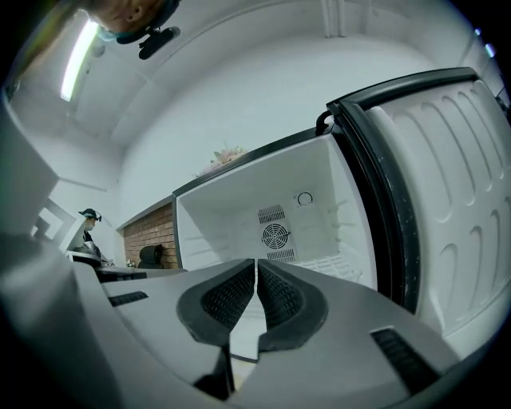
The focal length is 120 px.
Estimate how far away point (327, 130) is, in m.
0.173
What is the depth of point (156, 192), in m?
0.853
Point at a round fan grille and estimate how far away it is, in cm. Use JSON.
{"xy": [275, 235], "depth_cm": 39.5}
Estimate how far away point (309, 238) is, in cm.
35.3
